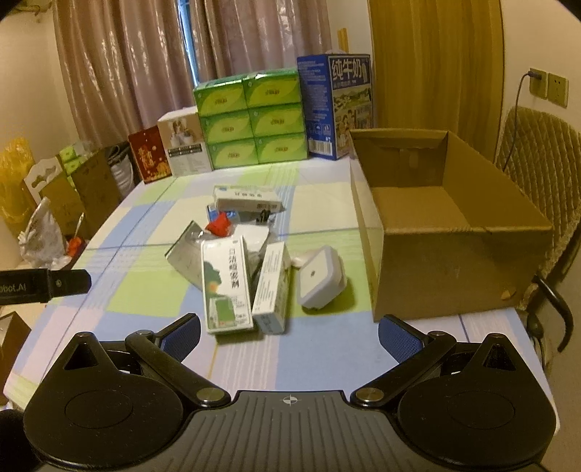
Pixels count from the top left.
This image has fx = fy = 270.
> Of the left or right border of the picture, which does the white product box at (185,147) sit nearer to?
left
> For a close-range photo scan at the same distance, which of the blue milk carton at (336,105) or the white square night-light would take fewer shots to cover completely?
the white square night-light
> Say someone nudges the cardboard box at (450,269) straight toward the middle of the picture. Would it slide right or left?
left
